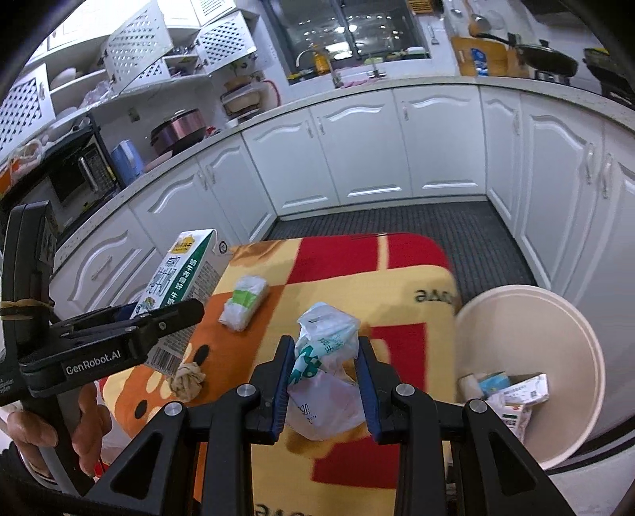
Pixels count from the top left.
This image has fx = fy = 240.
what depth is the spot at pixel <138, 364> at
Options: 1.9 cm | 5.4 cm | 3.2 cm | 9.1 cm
9.1 cm
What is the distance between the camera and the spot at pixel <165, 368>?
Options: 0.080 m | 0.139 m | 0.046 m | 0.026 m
0.139 m
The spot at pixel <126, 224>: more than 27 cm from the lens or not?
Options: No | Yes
Yes
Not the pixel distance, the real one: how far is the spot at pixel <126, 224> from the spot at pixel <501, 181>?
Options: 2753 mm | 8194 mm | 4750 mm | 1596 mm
1596 mm
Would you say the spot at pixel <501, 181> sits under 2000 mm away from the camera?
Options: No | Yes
Yes
